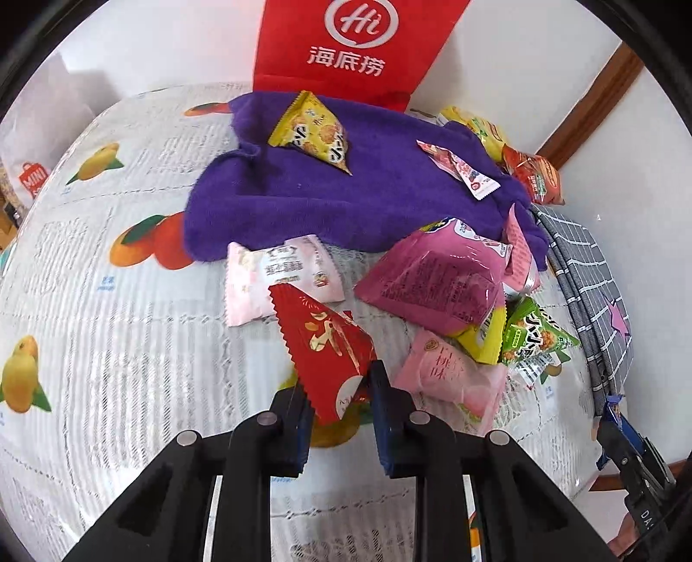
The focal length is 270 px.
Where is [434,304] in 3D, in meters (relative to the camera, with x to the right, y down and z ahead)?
(0.064, 0.002, 0.176)

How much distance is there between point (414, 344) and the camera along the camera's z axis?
17.6cm

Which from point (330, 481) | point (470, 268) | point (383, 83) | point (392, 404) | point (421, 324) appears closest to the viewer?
point (392, 404)

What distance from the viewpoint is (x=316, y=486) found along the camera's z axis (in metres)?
0.121

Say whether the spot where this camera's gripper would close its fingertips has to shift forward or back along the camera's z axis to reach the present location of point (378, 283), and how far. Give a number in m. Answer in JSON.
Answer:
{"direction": "forward", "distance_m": 0.050}

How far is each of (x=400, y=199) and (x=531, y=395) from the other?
0.739 ft

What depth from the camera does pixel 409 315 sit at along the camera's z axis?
181 millimetres

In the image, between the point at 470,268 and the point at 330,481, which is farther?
the point at 470,268

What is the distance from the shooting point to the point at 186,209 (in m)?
0.148

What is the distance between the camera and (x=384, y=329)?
180mm

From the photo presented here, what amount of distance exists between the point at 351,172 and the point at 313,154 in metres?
0.042

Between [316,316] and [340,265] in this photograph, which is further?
[340,265]

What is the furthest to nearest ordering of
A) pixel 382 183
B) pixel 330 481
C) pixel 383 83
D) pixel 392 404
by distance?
pixel 383 83
pixel 382 183
pixel 330 481
pixel 392 404

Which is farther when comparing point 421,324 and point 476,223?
point 476,223

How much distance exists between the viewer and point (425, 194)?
0.845 ft

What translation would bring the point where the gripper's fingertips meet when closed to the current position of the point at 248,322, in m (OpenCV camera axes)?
(-0.057, -0.021, 0.024)

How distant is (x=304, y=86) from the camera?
26.3 centimetres

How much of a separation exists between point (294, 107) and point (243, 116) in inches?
2.07

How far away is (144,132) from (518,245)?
42.6cm

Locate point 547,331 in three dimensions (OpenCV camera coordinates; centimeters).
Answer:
(15.2, 2.3, 15.2)

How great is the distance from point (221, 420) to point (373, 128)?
0.351m

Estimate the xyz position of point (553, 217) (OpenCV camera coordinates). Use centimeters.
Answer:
(35.3, -13.8, 32.1)

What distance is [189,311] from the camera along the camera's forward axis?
14.7 cm

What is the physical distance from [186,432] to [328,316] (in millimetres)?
68

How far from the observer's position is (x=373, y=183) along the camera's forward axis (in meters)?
0.241

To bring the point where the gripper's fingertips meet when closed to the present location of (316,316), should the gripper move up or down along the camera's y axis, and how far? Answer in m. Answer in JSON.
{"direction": "up", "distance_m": 0.029}

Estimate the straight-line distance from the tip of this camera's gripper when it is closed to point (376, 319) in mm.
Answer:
61
